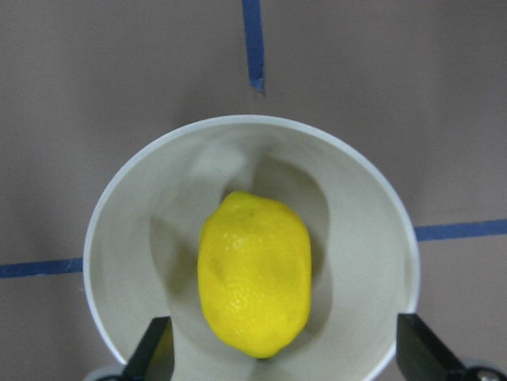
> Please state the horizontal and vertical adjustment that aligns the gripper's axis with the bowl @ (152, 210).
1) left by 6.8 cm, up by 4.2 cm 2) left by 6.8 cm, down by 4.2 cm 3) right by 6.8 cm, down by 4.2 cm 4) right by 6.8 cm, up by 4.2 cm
1
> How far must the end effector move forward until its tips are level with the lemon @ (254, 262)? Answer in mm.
14 mm
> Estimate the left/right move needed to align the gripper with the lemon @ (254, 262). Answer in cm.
left by 1.2 cm
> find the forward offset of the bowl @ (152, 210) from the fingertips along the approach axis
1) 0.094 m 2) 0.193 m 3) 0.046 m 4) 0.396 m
3
